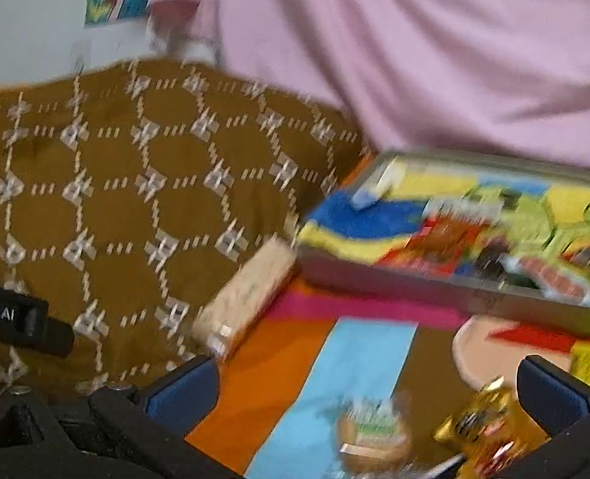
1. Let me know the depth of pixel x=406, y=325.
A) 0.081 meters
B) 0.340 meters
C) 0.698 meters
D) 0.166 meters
B
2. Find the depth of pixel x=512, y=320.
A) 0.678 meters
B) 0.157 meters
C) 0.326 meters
C
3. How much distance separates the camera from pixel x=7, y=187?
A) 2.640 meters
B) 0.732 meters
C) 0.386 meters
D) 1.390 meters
C
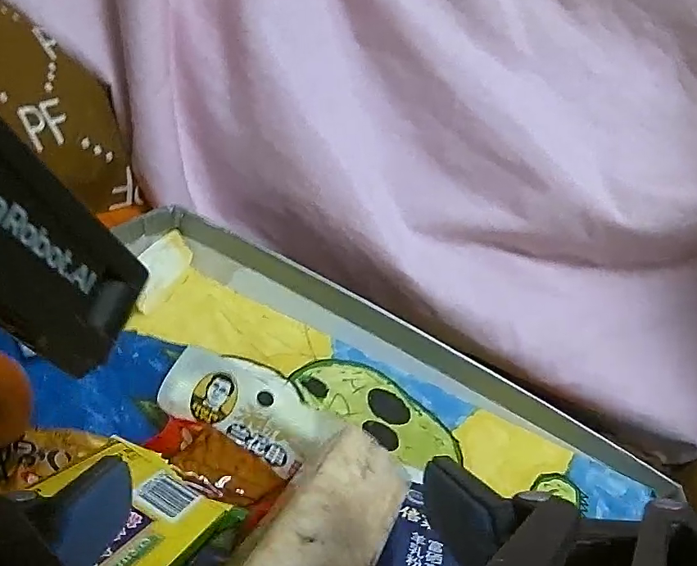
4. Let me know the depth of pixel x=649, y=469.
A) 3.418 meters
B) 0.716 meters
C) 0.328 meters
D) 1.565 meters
C
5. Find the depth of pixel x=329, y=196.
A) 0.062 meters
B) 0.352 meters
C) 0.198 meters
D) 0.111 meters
B
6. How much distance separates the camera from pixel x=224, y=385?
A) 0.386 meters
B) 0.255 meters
B
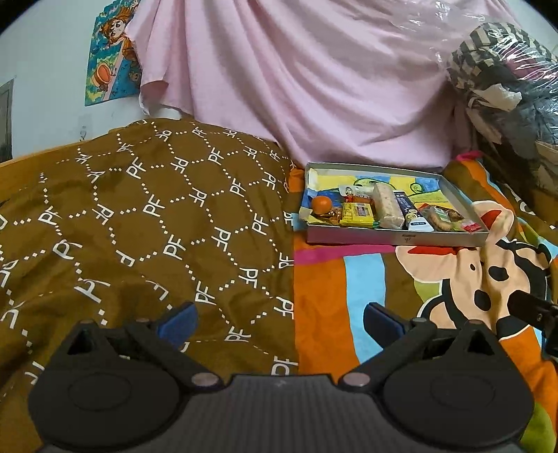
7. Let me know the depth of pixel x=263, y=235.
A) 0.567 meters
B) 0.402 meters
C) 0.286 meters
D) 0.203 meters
B
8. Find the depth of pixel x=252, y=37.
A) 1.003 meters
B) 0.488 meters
B
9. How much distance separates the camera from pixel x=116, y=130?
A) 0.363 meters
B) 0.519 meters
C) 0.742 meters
A
